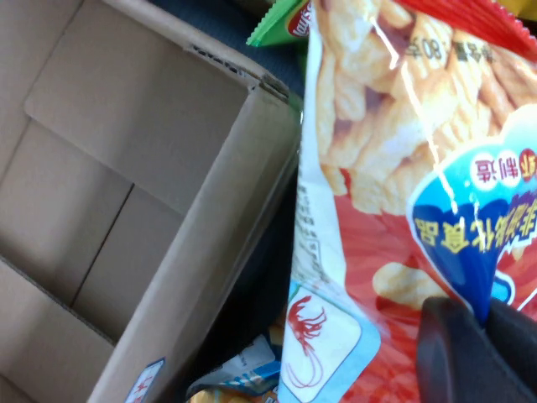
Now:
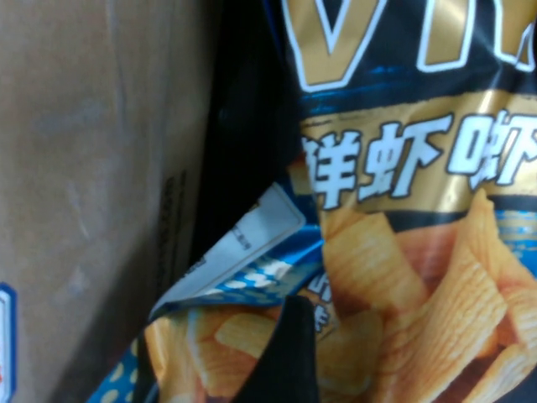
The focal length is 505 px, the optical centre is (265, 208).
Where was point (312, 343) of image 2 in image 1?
on the gripper
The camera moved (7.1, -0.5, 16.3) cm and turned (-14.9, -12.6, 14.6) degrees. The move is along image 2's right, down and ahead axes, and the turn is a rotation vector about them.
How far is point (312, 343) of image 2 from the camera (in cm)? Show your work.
Match in image 1: it moves with the camera, so can't triangulate
Depth ≈ 8.9 cm
